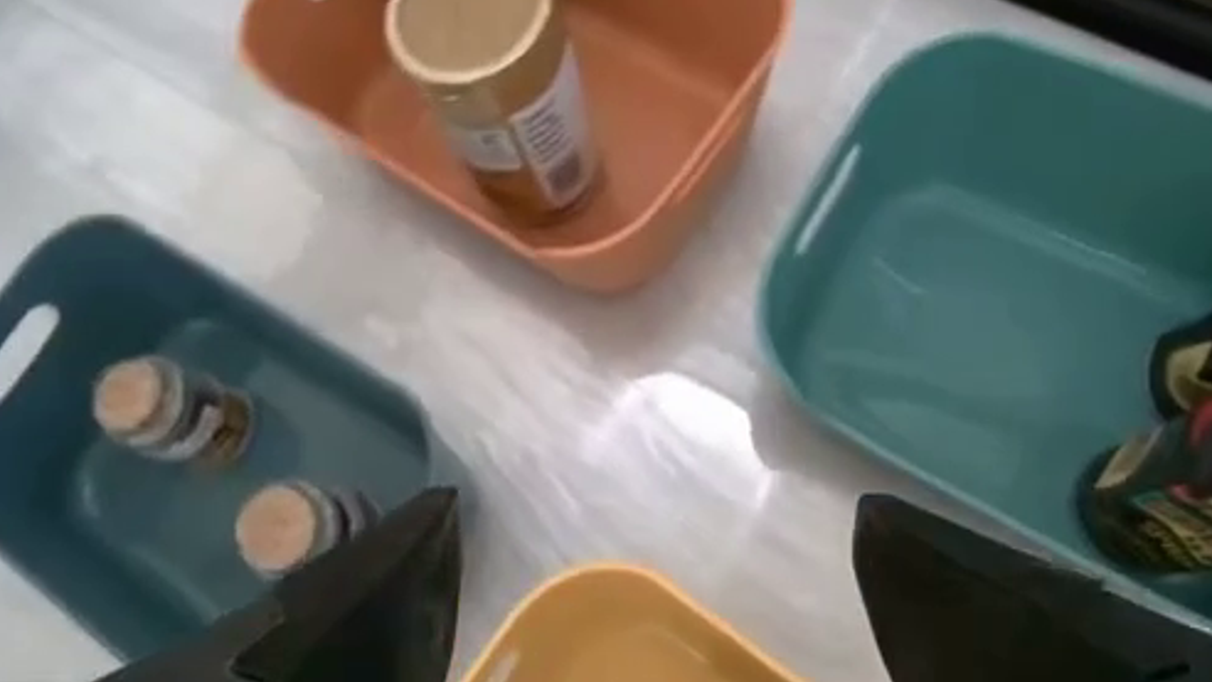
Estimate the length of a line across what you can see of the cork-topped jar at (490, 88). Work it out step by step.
Real size ≈ 5.3 cm
Opposite edges: (439, 120), (568, 42)
Size in pixels = √((568 − 439)² + (120 − 42)²) = 151 px
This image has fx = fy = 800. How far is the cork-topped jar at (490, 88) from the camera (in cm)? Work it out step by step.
Depth = focal length × real size / size in pixels = 800 × 5.3 / 151 = 28.1 cm
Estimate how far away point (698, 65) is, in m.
0.37
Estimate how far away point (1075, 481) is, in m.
0.30
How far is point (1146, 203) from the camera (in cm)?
28.8
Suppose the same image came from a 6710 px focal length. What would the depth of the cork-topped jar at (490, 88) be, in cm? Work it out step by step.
Depth = focal length × real size / size in pixels = 6710 × 5.3 / 151 = 235.5 cm
